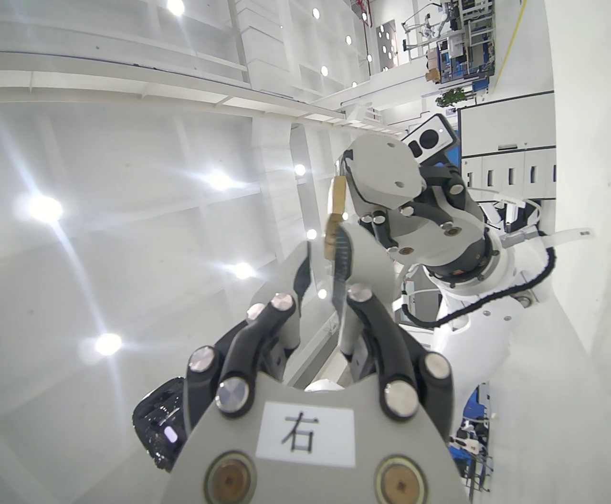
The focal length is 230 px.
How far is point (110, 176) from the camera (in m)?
2.147
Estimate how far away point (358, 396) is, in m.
0.067
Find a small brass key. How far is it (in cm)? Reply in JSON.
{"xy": [330, 238], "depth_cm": 13.3}
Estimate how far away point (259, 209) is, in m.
3.749
